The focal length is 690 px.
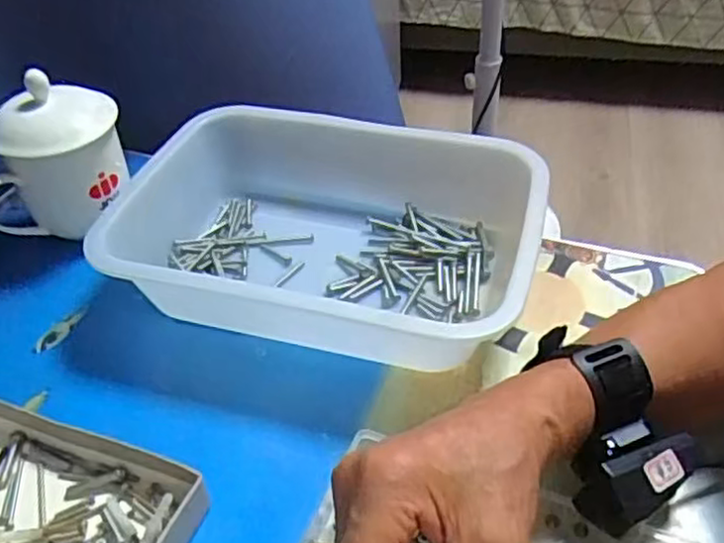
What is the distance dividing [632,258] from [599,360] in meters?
0.197

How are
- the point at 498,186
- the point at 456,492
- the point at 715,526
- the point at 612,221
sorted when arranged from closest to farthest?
the point at 456,492 < the point at 715,526 < the point at 498,186 < the point at 612,221

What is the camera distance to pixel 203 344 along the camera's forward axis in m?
0.479

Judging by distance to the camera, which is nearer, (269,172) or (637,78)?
(269,172)

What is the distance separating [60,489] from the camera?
15.53 inches

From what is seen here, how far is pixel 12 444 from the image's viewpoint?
0.415 meters

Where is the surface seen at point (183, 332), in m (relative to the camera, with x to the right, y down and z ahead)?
(-0.125, 0.043, 0.486)

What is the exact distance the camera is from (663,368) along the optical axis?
363 millimetres

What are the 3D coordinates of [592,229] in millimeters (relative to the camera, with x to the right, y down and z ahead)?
(466, -85, 1403)

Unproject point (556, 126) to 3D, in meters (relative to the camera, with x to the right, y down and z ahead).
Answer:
(0.437, -0.327, 1.562)

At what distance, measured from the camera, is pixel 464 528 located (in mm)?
267

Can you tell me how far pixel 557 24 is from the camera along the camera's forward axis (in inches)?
59.63

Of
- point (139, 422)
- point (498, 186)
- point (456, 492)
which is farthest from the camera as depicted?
point (498, 186)

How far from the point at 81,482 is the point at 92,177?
23.3 centimetres

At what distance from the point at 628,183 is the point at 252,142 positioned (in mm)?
1094

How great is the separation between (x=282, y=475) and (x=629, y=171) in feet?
4.190

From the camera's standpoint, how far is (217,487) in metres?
0.403

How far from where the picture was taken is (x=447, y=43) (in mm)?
1637

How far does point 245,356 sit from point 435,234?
0.178 meters

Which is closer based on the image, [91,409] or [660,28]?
[91,409]

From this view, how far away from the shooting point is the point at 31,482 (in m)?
0.398

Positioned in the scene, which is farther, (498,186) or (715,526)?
(498,186)
